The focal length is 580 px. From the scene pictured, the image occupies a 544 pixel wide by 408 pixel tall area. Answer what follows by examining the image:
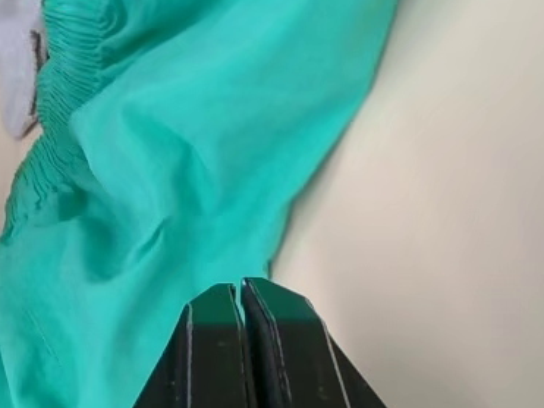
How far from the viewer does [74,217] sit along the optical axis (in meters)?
0.209

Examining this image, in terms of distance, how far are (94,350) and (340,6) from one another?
0.128 m

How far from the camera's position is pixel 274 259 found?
203 mm

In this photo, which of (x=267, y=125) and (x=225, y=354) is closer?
(x=225, y=354)

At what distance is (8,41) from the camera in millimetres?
461

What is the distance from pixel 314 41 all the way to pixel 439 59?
0.034 meters

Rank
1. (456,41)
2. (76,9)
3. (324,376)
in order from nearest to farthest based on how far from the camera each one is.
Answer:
(324,376) < (456,41) < (76,9)

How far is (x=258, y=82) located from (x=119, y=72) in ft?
0.262

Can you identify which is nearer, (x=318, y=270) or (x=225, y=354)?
(x=225, y=354)

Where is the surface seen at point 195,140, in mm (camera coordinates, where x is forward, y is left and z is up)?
(170, 23, 19)

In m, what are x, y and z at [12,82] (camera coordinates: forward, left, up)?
(0.445, 0.208, 0.097)

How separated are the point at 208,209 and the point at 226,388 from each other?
0.111m

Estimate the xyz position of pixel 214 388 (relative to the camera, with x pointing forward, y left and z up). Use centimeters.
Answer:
(6.5, 0.7, -2.1)

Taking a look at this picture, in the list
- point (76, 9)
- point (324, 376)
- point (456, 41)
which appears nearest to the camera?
point (324, 376)

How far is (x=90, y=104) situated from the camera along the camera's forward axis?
20.7 centimetres

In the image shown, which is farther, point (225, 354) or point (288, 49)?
point (288, 49)

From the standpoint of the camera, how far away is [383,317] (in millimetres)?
159

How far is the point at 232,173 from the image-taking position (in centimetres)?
17.4

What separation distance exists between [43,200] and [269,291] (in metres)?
0.169

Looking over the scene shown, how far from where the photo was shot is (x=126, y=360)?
17.5 centimetres

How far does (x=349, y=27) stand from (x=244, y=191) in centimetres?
5.4

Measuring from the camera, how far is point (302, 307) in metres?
0.082

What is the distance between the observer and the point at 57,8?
23.3 centimetres
